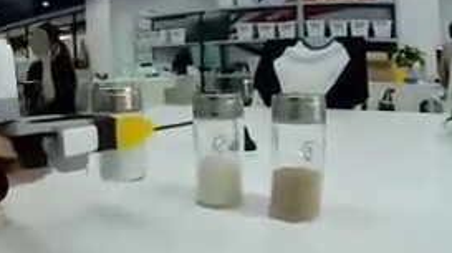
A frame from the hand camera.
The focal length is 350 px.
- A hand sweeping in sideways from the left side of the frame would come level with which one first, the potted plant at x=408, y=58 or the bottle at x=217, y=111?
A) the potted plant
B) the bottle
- B
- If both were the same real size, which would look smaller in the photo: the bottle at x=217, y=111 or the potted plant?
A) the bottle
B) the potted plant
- B
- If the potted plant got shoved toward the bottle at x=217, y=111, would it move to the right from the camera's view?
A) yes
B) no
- B
